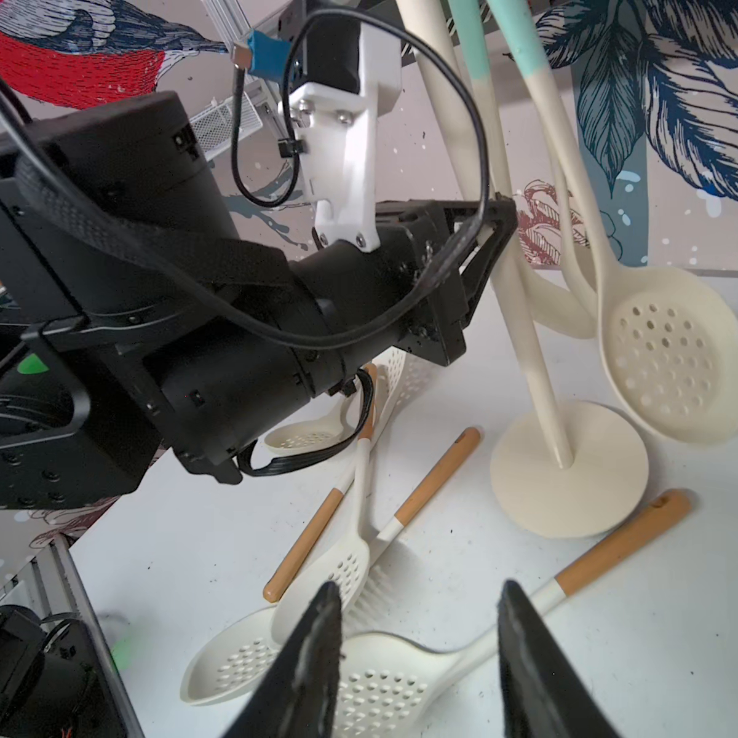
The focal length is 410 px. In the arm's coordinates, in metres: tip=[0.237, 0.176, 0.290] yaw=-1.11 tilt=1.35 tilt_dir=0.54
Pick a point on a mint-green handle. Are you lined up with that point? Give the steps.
Mint-green handle: at (470, 39)
Spot straight below the gripper: below the image
Gap right in the image ≈ 0.054 m
Gap up in the image ≈ 0.232 m
Image right, in the arm's axes = (cos(yaw), sin(yaw)) = (cos(-1.11), sin(-1.11)) = (0.445, -0.896)
Image up, in the arm's axes = (-sin(yaw), cos(yaw)) = (0.896, 0.445)
Move = gap right × image right + gap up × image up = 0.054 × (0.445, -0.896) + 0.232 × (0.896, 0.445) = (0.232, 0.055) m
New position = tip + move = (0.237, 0.176) + (0.232, 0.055) = (0.469, 0.231) m
Distance to move = √(0.232² + 0.055²) = 0.238 m
Lined up (within 0.02 m)? 0.238 ≥ 0.02, so no
